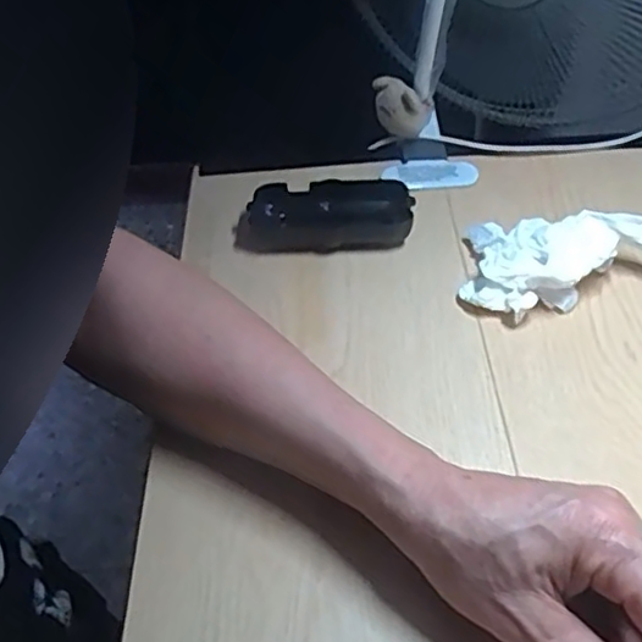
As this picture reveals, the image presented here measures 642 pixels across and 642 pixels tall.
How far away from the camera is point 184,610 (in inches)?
13.04

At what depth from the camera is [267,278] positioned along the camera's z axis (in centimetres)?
49.1

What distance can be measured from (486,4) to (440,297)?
0.381 meters

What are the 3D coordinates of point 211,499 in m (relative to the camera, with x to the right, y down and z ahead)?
(-0.056, 0.092, 0.370)

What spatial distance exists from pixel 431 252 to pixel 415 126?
10.9 centimetres

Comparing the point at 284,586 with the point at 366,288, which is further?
the point at 366,288

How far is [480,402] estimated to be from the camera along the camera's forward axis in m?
0.409

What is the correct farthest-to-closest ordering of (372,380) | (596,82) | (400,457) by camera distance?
1. (596,82)
2. (372,380)
3. (400,457)

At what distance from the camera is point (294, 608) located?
33.2 cm

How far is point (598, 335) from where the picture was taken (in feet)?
1.457

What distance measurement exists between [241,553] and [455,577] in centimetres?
10.8

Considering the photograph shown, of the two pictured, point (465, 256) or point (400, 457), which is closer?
point (400, 457)

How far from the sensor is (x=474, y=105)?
0.849 meters

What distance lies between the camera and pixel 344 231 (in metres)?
0.496

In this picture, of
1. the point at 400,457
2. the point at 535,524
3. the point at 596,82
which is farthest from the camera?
the point at 596,82

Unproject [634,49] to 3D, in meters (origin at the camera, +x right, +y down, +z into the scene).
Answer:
(0.309, -0.268, 0.727)

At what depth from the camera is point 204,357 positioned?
358 mm

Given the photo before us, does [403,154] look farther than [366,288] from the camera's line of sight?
Yes

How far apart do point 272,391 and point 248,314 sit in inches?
2.22

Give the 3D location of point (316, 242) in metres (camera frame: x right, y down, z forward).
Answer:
(-0.003, -0.054, 0.500)

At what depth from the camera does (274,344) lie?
371 mm

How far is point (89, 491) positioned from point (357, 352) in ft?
3.023
